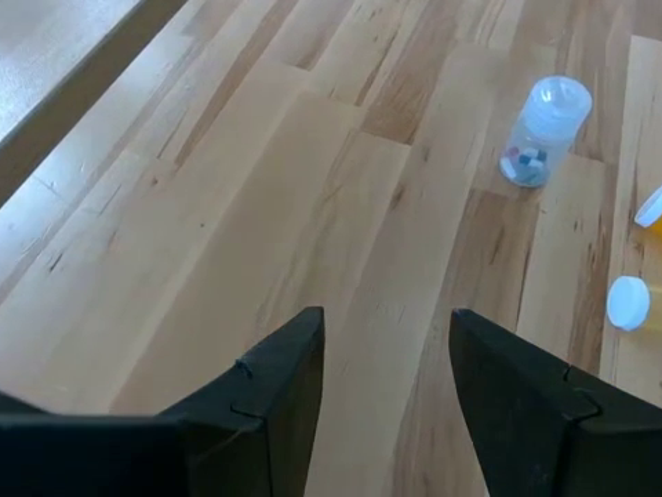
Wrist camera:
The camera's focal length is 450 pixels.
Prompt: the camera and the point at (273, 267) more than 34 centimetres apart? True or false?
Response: False.

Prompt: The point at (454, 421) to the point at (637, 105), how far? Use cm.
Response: Approximately 26.0 centimetres.

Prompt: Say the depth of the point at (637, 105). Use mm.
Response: Approximately 304 millimetres.

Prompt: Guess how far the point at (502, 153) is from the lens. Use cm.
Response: Approximately 28.0 centimetres.

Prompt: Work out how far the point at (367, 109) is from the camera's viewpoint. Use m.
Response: Approximately 0.311 metres.

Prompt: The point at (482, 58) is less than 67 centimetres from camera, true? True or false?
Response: True.

